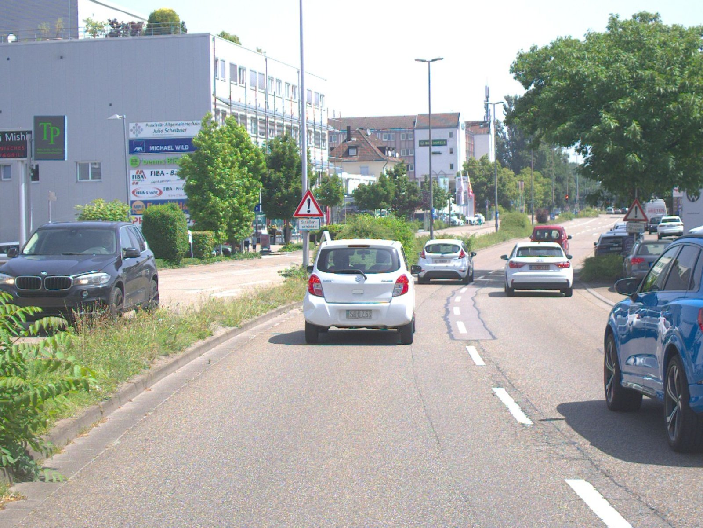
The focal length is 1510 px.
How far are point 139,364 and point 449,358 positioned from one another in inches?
194

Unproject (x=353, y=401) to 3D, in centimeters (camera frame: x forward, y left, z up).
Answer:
(1424, -2, -129)

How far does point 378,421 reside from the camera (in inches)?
499

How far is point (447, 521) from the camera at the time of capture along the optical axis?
8.19m

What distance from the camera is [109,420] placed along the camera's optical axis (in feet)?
40.6

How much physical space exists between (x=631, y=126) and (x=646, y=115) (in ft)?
11.8

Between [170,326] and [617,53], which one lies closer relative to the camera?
[170,326]

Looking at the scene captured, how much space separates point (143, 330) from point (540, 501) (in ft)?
33.9

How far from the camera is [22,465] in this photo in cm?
920

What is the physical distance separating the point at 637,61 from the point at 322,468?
37.6 m

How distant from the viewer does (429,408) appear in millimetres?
13637

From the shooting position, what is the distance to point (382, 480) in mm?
9603

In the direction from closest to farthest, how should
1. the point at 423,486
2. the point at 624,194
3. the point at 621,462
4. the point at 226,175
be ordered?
the point at 423,486 → the point at 621,462 → the point at 624,194 → the point at 226,175

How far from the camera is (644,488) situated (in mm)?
9428

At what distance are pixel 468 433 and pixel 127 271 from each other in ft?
40.3

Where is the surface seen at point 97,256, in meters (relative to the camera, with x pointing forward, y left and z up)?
(23.48, 3.97, 0.11)

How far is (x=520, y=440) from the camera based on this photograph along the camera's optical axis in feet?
37.7

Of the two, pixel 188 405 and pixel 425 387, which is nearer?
pixel 188 405

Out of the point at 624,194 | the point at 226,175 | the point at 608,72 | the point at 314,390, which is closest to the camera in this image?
the point at 314,390

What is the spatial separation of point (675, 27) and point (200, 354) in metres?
35.0

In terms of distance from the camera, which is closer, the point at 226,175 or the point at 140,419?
the point at 140,419

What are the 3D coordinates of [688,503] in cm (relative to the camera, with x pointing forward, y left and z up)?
(881, -197, -138)

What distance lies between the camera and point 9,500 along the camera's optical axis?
8.59 metres
